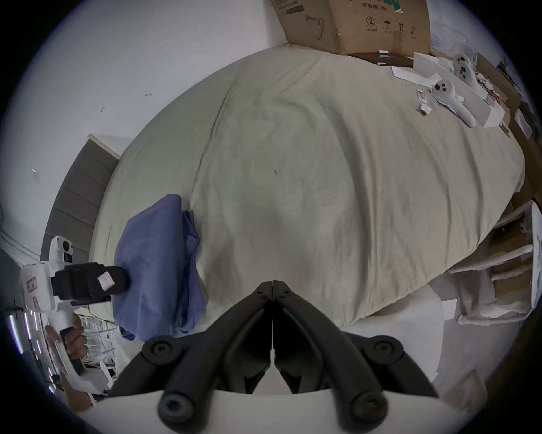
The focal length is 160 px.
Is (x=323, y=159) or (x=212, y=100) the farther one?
(x=212, y=100)

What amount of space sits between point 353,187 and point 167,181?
33.9cm

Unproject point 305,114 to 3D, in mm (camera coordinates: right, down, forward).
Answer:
(55, -164, 219)

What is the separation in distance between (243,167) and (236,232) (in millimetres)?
95

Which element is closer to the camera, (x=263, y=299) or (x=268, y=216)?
(x=263, y=299)

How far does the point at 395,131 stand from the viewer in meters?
0.156

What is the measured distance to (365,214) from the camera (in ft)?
0.454

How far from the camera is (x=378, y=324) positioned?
0.106 meters

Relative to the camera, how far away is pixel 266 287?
0.096 meters

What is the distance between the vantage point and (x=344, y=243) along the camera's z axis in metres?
0.137

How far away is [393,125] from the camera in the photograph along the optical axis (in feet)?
0.525

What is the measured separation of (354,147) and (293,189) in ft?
0.312

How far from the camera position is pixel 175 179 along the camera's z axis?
0.277 m

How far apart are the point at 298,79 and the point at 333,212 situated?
0.344 metres

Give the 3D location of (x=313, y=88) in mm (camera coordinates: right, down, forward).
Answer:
(85, -257, 246)

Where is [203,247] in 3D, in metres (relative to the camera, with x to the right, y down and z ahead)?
(-0.085, 0.039, 0.190)

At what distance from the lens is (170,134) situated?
0.407 m

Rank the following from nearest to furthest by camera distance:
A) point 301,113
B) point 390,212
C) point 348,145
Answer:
point 390,212 < point 348,145 < point 301,113

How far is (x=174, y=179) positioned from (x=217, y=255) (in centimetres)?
20.4

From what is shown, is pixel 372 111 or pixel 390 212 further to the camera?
pixel 372 111

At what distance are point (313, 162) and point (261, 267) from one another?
13.3cm

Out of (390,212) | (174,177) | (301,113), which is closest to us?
(390,212)

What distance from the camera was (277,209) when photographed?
175 mm
